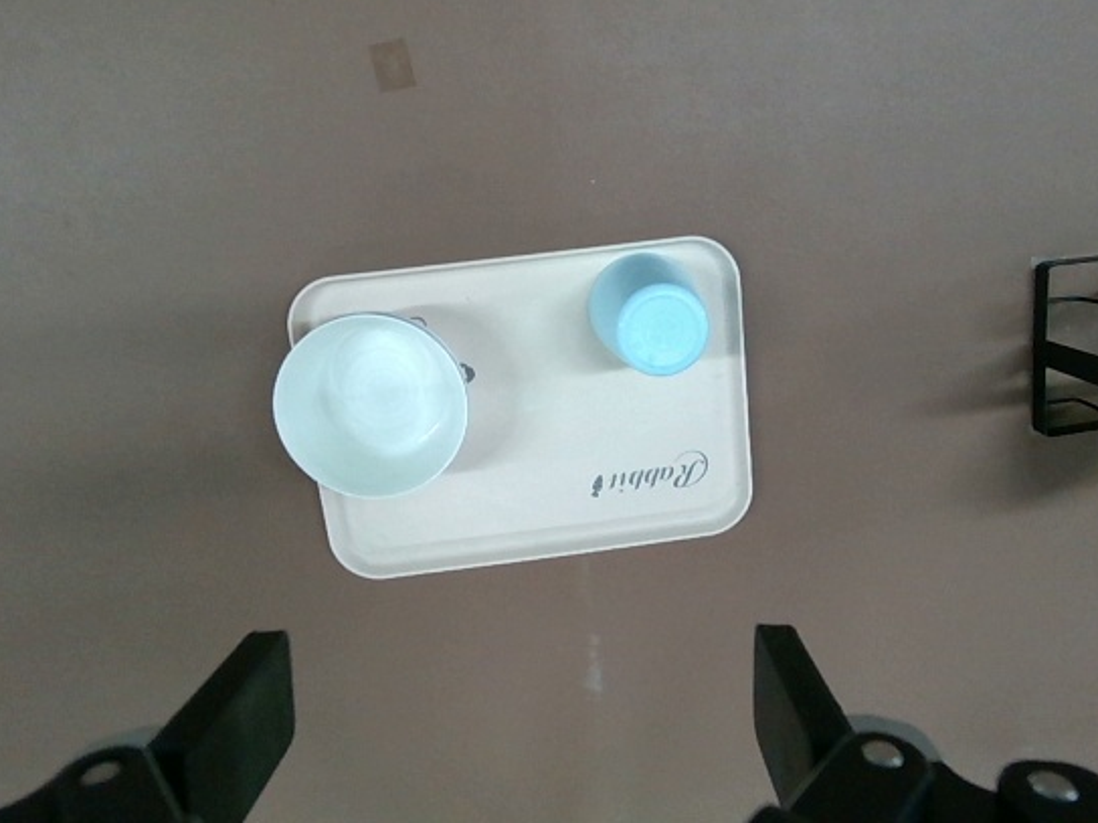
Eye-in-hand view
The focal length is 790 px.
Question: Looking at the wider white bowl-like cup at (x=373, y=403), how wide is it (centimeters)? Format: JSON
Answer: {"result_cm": 11.8}

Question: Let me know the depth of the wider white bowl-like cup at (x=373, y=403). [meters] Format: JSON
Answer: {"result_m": 0.525}

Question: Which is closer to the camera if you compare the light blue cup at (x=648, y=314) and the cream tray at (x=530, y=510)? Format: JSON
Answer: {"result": "light blue cup"}

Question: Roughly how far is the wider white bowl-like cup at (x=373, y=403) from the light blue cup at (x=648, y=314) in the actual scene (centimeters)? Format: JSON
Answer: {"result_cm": 19.8}

